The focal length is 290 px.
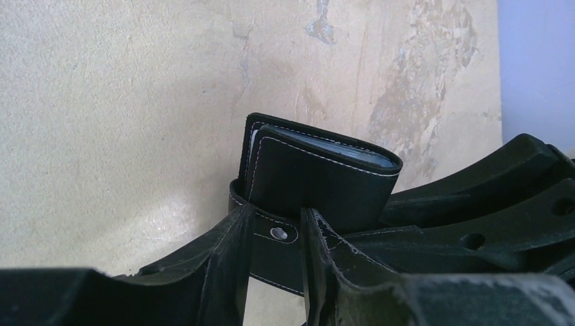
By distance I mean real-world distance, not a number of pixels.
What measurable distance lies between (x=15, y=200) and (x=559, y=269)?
25.3 centimetres

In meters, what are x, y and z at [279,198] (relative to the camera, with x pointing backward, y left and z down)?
(-0.147, 0.007, 0.017)

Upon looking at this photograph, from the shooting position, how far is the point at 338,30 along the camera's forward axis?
0.259 metres

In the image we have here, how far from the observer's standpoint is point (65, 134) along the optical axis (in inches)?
6.17

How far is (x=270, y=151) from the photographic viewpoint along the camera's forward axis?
13.5 centimetres

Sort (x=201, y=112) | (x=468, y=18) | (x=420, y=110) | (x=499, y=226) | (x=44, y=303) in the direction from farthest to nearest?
(x=468, y=18), (x=420, y=110), (x=201, y=112), (x=499, y=226), (x=44, y=303)

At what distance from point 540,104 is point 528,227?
0.487 meters

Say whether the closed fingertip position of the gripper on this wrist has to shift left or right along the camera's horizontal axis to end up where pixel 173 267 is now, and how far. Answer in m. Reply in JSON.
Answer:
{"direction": "left", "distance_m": 0.022}

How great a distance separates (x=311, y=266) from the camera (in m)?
0.106

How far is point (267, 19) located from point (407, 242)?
0.182 metres

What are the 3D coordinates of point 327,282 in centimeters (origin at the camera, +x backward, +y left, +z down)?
(-6.8, -0.8, 2.7)

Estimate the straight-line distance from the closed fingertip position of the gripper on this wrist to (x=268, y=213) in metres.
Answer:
0.005

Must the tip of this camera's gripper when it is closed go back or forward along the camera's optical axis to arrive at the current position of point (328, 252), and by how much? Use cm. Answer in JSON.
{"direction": "back", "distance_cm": 6.1}

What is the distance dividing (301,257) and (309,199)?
0.034 meters

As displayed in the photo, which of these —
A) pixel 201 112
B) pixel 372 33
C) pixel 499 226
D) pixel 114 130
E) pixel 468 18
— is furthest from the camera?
pixel 468 18

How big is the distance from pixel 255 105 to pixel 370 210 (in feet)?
0.404

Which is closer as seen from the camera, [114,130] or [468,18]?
[114,130]

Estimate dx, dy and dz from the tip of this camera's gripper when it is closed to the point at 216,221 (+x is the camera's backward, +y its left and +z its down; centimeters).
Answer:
(-6.5, 4.7, 1.7)

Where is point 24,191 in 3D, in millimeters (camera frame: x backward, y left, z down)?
(-150, 139, 14)

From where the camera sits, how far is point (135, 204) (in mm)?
181

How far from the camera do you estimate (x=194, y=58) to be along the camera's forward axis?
0.191m

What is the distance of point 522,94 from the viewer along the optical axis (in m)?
0.480

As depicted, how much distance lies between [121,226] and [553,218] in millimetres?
217

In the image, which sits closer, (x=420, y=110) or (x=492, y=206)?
(x=492, y=206)

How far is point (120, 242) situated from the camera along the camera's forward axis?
0.178m

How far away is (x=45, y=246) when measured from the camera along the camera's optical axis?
0.515 ft

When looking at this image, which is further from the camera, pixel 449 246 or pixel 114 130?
pixel 114 130
